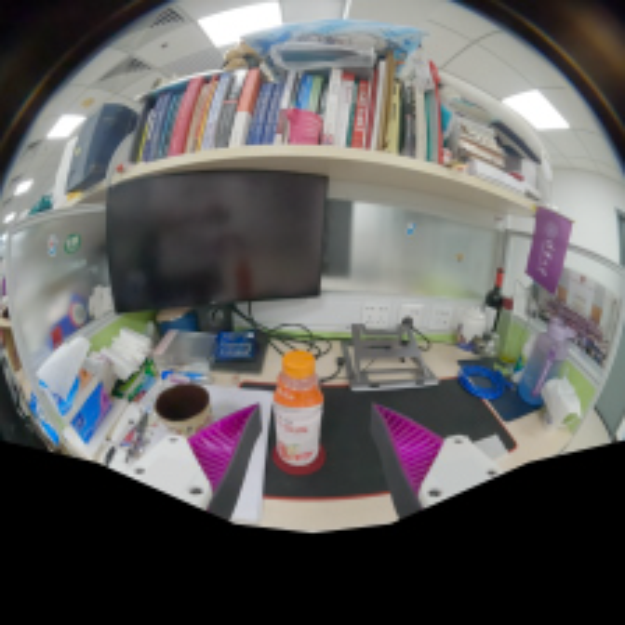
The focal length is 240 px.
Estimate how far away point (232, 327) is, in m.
0.692
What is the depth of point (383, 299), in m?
0.712
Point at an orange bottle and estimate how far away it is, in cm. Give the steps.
Location: (297, 400)
Opposite edges: (274, 408), (322, 408)
Size in the image = 322 - 274 = 48 px
Real size ≈ 5.9 cm
Depth = focal length · real size / size in the image = 240 · 5.9 / 48 = 29.5 cm
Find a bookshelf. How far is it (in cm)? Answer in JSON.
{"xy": [366, 168], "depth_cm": 43.6}
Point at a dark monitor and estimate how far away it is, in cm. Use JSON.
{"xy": [196, 238], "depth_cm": 49.8}
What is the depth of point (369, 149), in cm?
39.8
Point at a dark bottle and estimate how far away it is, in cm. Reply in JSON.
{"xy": [492, 302], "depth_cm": 65.5}
